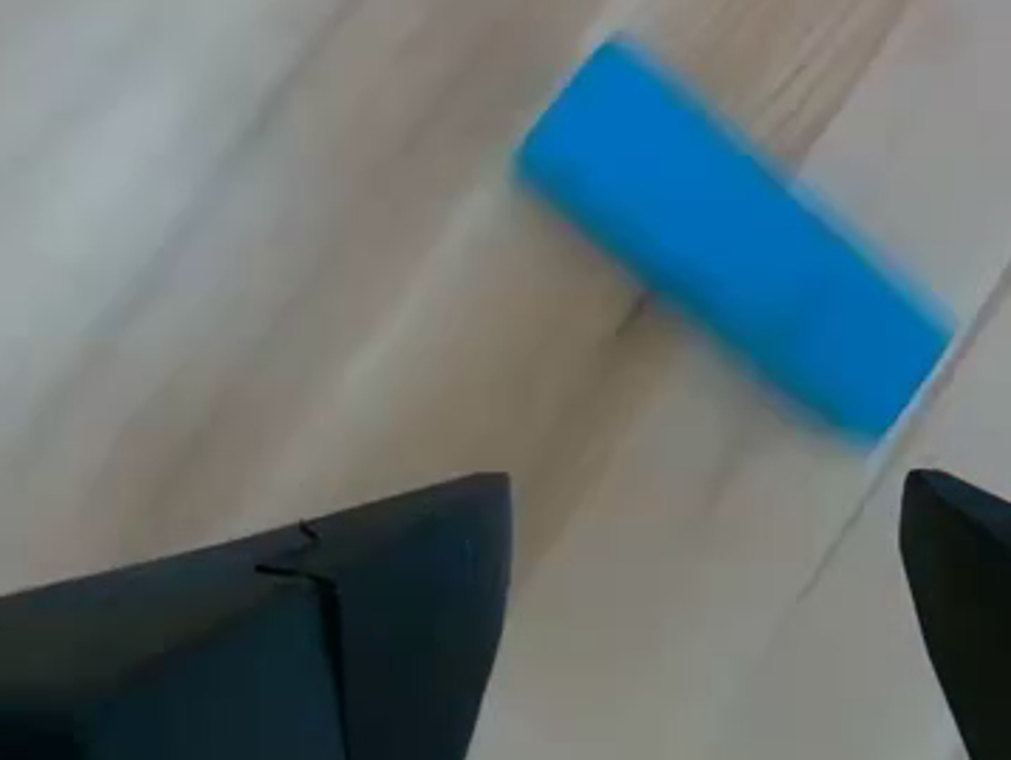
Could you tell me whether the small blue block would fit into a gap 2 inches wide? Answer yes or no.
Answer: Yes
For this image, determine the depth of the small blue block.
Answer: 5.6 inches
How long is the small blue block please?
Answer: 2.9 inches
